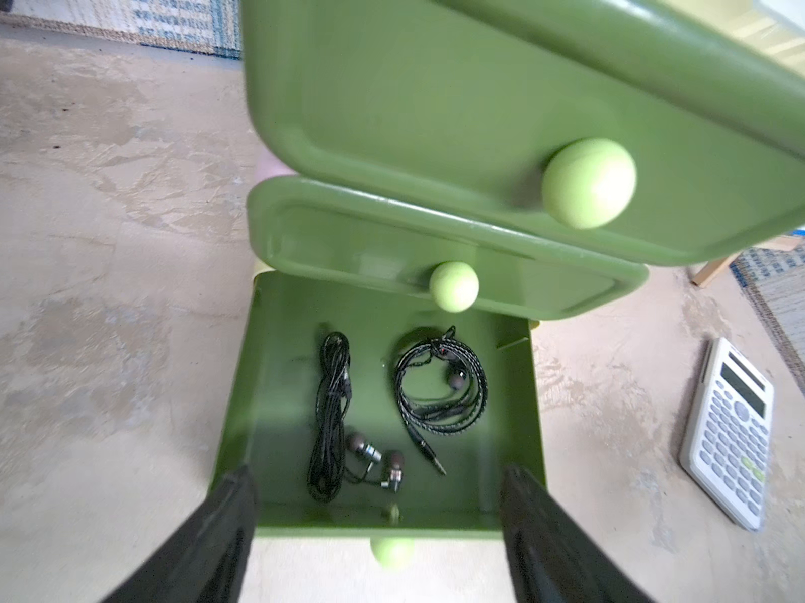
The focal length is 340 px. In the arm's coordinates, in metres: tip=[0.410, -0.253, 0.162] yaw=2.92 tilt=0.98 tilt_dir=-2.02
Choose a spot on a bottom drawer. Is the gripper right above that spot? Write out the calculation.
Bottom drawer: pixel (286, 398)
Spot straight below the gripper: (315, 482)
Offset right in the picture: about -0.024 m
Offset up in the picture: about 0.047 m
Picture right, in the arm's axes = (cos(yaw), sin(yaw)) = (cos(2.92), sin(2.92)) = (-0.976, 0.220)
Picture up, in the arm's axes = (-sin(yaw), cos(yaw)) = (-0.220, -0.976)
Move = offset right * picture right + offset up * picture up = -0.024 * (-0.976, 0.220) + 0.047 * (-0.220, -0.976) = (0.013, -0.051) m
Goal = tip + move = (0.410, -0.253) + (0.013, -0.051) = (0.423, -0.304) m
Distance to move = sqrt(0.013^2 + (-0.051)^2) = 0.053 m
Lined up (within 0.02 m)? 0.053 >= 0.02, so no
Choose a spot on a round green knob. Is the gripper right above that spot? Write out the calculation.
Round green knob: pixel (591, 172)
Spot straight below the gripper: (315, 482)
Offset right in the picture: about 0.040 m
Offset up in the picture: about 0.069 m
Picture right, in the arm's axes = (cos(yaw), sin(yaw)) = (cos(2.92), sin(2.92)) = (-0.976, 0.220)
Picture up, in the arm's axes = (-sin(yaw), cos(yaw)) = (-0.220, -0.976)
Move = offset right * picture right + offset up * picture up = 0.040 * (-0.976, 0.220) + 0.069 * (-0.220, -0.976) = (-0.054, -0.059) m
Goal = tip + move = (0.410, -0.253) + (-0.054, -0.059) = (0.356, -0.312) m
Distance to move = sqrt((-0.054)^2 + (-0.059)^2) = 0.080 m
Lined up (within 0.02 m)? 0.080 >= 0.02, so no
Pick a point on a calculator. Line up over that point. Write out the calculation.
Calculator: pixel (725, 450)
Spot straight below the gripper: (315, 482)
Offset right in the picture: about 0.374 m
Offset up in the picture: about 0.022 m
Picture right, in the arm's axes = (cos(yaw), sin(yaw)) = (cos(2.92), sin(2.92)) = (-0.976, 0.220)
Picture up, in the arm's axes = (-sin(yaw), cos(yaw)) = (-0.220, -0.976)
Move = offset right * picture right + offset up * picture up = 0.374 * (-0.976, 0.220) + 0.022 * (-0.220, -0.976) = (-0.370, 0.061) m
Goal = tip + move = (0.410, -0.253) + (-0.370, 0.061) = (0.040, -0.192) m
Distance to move = sqrt((-0.370)^2 + 0.061^2) = 0.375 m
Lined up already (within 0.02 m)? 0.375 >= 0.02, so no
